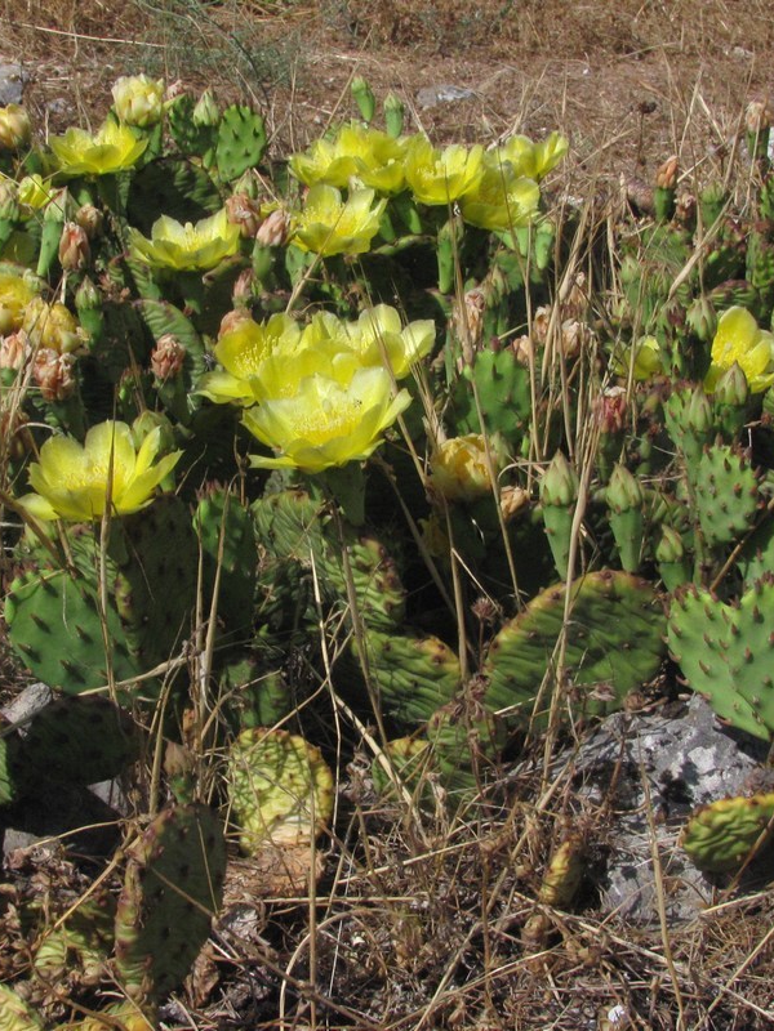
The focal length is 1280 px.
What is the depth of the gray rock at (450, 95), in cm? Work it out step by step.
Opposite edges: (416, 102), (473, 90)
Actual size ≈ 20.9 cm
Size in the image = √((473 - 416)² + (102 - 90)²) = 58 px
Distance from the camera = focal length · actual size / size in the image = 1280 · 20.9 / 58 = 461.2 cm
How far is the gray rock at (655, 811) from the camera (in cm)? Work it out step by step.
Opposite edges: (672, 702), (672, 928)
Actual size ≈ 28.4 cm
Size in the image = 928 - 702 = 226 px
Distance from the camera = focal length · actual size / size in the image = 1280 · 28.4 / 226 = 160.8 cm
